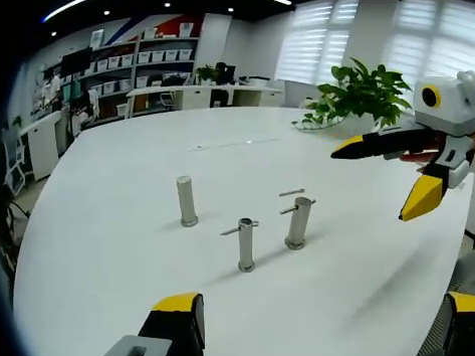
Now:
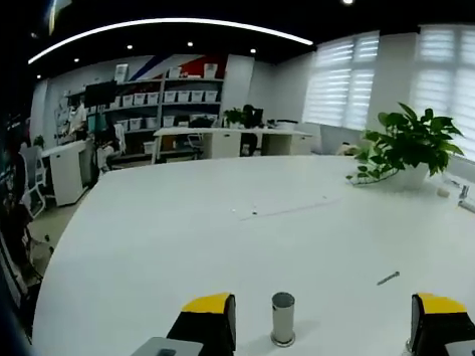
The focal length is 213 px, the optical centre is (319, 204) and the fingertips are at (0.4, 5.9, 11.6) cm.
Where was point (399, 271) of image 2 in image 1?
[305, 188]
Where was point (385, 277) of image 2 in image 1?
[289, 191]
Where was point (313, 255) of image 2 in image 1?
[236, 173]
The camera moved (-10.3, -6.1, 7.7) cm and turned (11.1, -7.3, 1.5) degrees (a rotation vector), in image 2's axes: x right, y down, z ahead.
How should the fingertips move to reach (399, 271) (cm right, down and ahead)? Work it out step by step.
In image 1: (305, 188)
Lens distortion: too large to triangulate
Estimated depth ≈ 32.4 cm
Right of the camera ≈ 13.1 cm
Down from the camera ≈ 11.0 cm
Offset = (right, down, depth) − fingertips = (13.1, 11.0, 32.4) − (0.4, 5.9, 11.6) = (12.7, 5.1, 20.8) cm
Between the fingers? no
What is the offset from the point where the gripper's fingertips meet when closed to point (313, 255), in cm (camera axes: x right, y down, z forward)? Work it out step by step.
In image 1: (236, 173)
Lens distortion: too large to triangulate
Estimated depth ≈ 33.7 cm
Right of the camera = (x − centre x) × depth / focal length = (313 − 319) × 33.7 / 213 = -0.9 cm
Down from the camera = (y − centre y) × depth / focal length = (255 − 204) × 33.7 / 213 = 8.1 cm
Offset = (right, down, depth) − fingertips = (-0.9, 8.1, 33.7) − (0.4, 5.9, 11.6) = (-1.3, 2.2, 22.1) cm
Between the fingers? no
